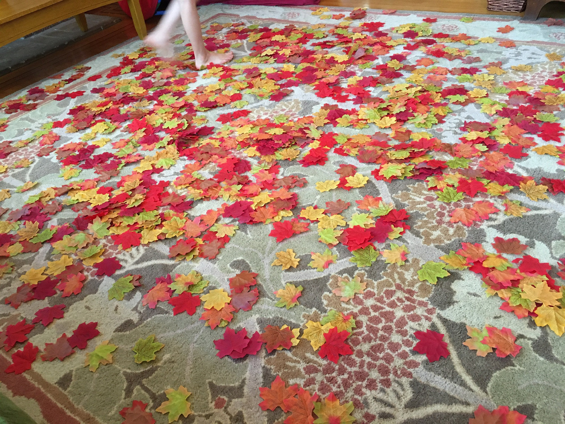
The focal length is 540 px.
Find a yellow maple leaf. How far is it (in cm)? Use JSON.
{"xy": [541, 294], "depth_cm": 102.0}
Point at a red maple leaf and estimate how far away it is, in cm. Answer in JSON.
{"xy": [276, 395], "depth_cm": 93.7}
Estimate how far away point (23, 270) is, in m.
1.225
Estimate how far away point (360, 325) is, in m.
1.029
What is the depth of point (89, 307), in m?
1.124
